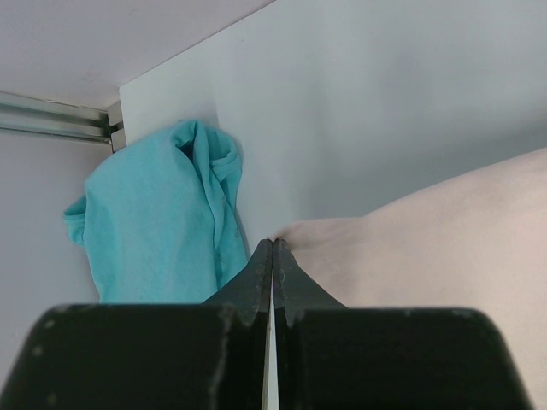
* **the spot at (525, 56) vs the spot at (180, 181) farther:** The spot at (180, 181).
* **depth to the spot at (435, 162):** 7 inches.
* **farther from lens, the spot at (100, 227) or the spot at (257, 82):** The spot at (100, 227).
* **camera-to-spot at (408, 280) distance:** 8 inches.
